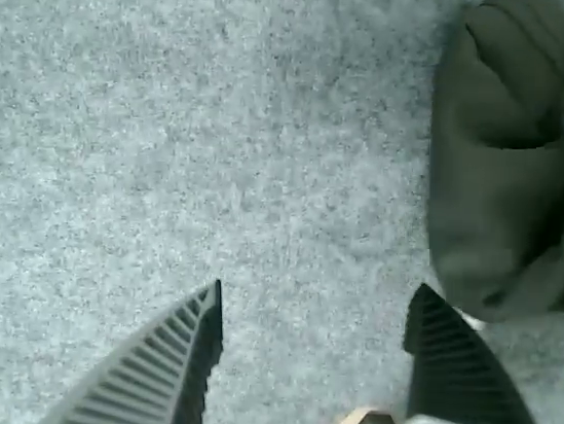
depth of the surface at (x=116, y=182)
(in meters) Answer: 0.198
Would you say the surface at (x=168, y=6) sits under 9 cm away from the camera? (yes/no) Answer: no
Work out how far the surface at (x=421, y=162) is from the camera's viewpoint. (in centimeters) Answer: 20.5
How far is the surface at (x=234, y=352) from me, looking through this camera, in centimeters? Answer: 24.1
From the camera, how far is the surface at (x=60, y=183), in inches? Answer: 7.7
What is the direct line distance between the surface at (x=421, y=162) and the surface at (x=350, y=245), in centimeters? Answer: 4.9
